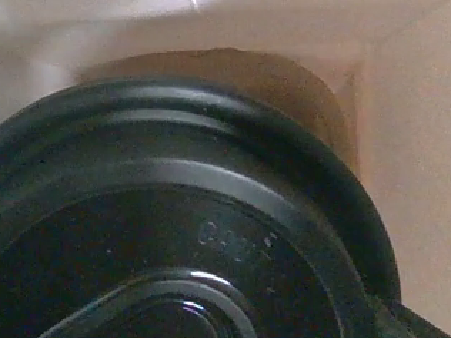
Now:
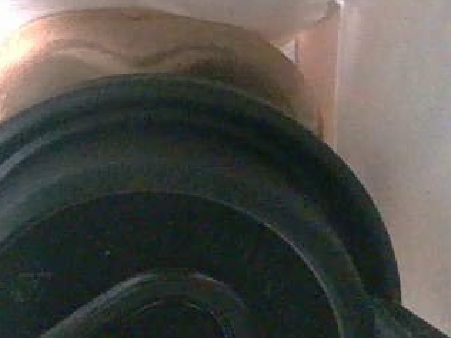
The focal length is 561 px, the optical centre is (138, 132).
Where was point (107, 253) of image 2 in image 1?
moved
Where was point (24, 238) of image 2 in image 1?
moved
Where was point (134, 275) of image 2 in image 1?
moved
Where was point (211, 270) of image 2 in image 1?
moved
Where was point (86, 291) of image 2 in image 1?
moved
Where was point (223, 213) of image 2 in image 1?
moved
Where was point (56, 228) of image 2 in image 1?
moved
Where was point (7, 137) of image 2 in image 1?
moved
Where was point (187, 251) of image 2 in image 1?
moved
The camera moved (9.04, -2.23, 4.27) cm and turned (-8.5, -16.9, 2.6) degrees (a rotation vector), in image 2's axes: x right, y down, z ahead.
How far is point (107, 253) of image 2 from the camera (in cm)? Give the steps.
In image 1: it moved, so can't triangulate
Depth ≈ 9.1 cm
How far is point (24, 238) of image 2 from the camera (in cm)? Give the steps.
In image 1: it moved, so can't triangulate
Depth ≈ 9.0 cm
